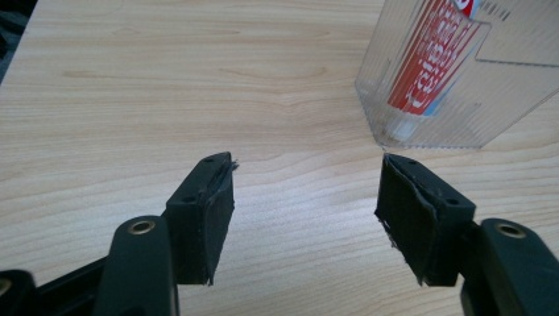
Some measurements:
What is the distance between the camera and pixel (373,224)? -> 18.5 centimetres
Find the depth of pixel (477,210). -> 20.5 centimetres
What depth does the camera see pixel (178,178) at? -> 18.2 centimetres
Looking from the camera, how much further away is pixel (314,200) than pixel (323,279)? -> 2.8 centimetres
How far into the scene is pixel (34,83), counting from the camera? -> 20.7 centimetres
